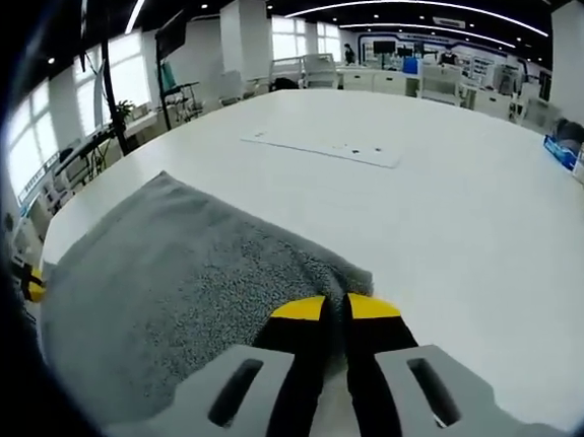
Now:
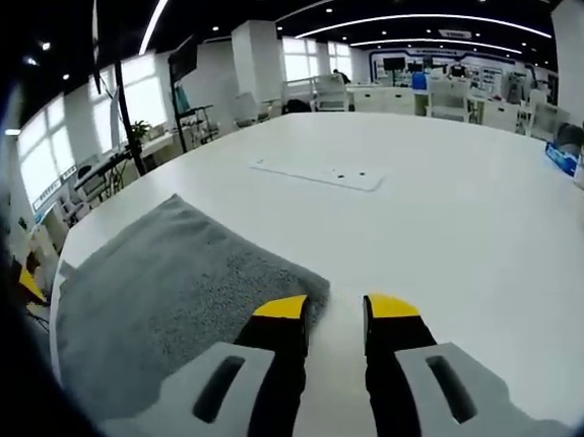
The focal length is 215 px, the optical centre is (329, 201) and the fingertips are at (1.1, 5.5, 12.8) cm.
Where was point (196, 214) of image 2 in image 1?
[190, 191]
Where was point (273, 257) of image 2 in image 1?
[299, 239]
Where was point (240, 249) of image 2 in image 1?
[253, 232]
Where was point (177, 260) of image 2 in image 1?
[173, 247]
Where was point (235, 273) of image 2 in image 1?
[250, 260]
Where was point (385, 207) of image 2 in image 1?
[409, 184]
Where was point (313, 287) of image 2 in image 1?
[350, 278]
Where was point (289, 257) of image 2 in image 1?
[317, 239]
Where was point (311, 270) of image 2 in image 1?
[343, 257]
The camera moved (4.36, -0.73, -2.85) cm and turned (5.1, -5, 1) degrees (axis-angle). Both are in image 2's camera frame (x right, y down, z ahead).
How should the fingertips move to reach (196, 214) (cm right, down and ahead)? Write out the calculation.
Same point in image 1: (190, 191)
Lens distortion: too large to triangulate
Depth by eye: about 28.2 cm
Right of the camera: about -20.4 cm
Down from the camera: about 2.1 cm
From the fingertips = (right, down, depth) - fingertips = (-20.4, 2.1, 28.2) - (1.1, 5.5, 12.8) = (-21.5, -3.4, 15.4) cm
Is that point where the fingertips would close? no
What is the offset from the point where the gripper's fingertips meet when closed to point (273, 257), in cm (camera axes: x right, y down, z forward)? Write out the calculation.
Same point in image 1: (299, 239)
Lens distortion: small
With the camera's turn undone = (299, 239) rotated by (-5.1, 5, -1) degrees = (318, 259)
Parallax in x = 318 - 273 = 45 px
Pixels from centre = 318 - 329 = -11 px
Depth = (focal length * move right - pixels from centre * move ahead) / parallax = (215 * 4.36 - (-11) * (-2.85)) / 45 = (937.4 - 31.35) / 45 = 906.05 / 45 = 20.1 cm
Right of the camera: about -5.5 cm
Down from the camera: about 5.5 cm
From the fingertips = (right, down, depth) - fingertips = (-5.5, 5.5, 20.1) - (1.1, 5.5, 12.8) = (-6.6, 0.0, 7.3) cm
Is that point where the fingertips would close? no
